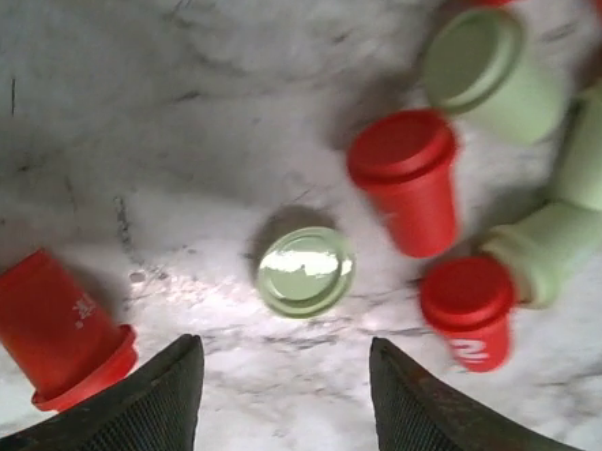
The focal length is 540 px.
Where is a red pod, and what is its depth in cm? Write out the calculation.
Pixel: (60, 335)
Endpoints: (11, 355), (97, 303)
Span in the image = sqrt((97 - 11)**2 + (355 - 303)**2) = 100 px
Physical span ~ 2.8 cm
Distance = focal length * physical span / span in the image = 540 * 2.8 / 100 = 15.1 cm
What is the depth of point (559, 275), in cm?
19.1
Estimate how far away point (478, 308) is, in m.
0.19
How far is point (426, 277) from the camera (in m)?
0.21
